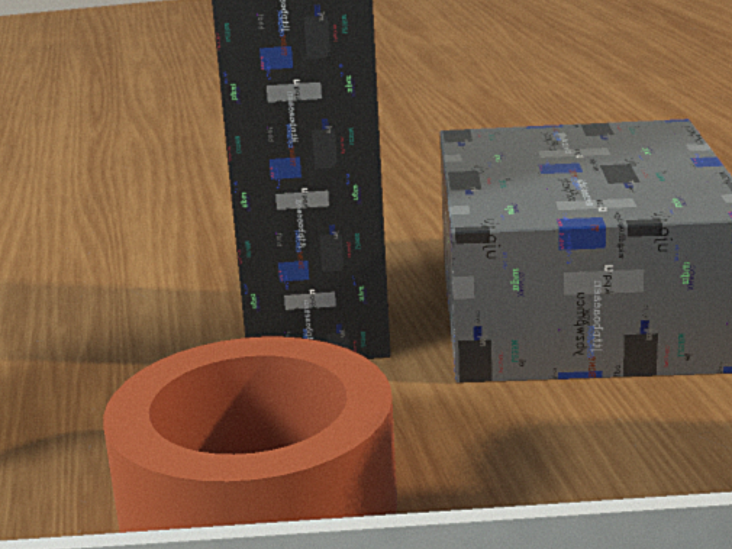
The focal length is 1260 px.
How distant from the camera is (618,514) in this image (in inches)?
11.10

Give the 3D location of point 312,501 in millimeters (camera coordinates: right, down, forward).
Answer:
(-19, 80, 443)

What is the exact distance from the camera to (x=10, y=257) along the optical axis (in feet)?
2.493

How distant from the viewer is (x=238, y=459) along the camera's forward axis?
445mm

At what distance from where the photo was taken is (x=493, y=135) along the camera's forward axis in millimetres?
681

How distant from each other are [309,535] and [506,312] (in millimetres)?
303

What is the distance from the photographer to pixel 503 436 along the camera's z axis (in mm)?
542

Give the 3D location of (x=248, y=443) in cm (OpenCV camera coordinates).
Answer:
(-5.0, 7.2, 53.4)

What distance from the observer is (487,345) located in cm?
57.8

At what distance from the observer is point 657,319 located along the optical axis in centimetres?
57.1

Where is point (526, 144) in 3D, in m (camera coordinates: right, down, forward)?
(0.085, -0.069, 0.664)

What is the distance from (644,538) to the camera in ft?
0.934

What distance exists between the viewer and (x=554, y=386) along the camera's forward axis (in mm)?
580
